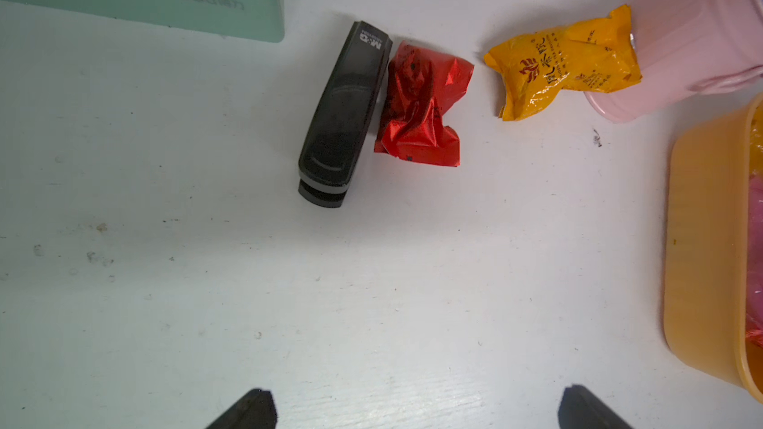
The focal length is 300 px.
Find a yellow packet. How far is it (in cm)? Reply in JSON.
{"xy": [579, 57], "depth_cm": 21.5}
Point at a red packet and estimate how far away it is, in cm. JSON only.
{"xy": [429, 76], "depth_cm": 18.6}
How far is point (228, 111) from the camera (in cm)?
18.6
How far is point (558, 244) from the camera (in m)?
0.259
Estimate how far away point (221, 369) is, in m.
0.178
